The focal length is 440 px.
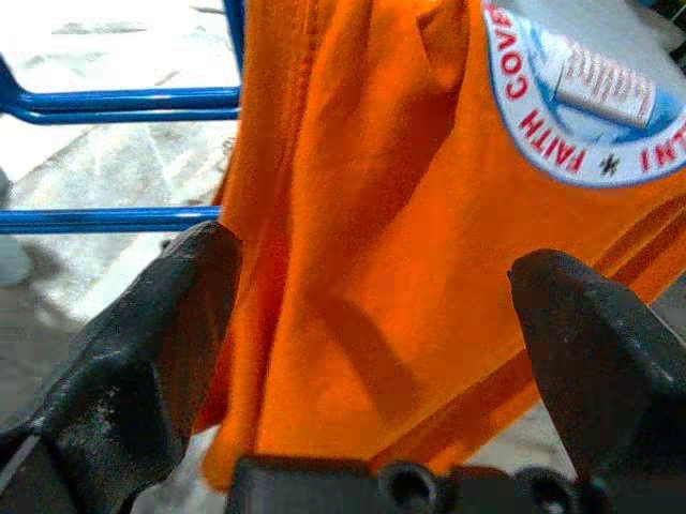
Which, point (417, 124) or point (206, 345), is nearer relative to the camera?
point (206, 345)

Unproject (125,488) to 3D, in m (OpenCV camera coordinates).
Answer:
(-0.032, 0.035, 0.063)

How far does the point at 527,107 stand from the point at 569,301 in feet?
0.247

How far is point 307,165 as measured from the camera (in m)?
0.129

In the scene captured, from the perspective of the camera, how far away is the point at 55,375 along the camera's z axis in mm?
58

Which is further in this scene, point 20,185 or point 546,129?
point 20,185

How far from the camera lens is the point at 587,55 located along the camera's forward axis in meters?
0.129

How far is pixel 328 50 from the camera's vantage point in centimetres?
11.3

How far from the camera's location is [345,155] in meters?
0.131

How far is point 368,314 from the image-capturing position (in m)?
0.141

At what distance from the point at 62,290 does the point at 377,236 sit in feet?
2.974

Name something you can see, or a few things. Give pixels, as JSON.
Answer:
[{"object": "orange shirt", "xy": [376, 214]}]

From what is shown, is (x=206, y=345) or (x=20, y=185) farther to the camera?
(x=20, y=185)

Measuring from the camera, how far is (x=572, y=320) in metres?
0.076

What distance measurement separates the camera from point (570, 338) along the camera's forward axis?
7.7cm

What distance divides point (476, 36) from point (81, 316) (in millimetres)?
911

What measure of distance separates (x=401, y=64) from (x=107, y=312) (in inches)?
3.83

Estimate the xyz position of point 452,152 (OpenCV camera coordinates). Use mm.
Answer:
(35, -32, 138)
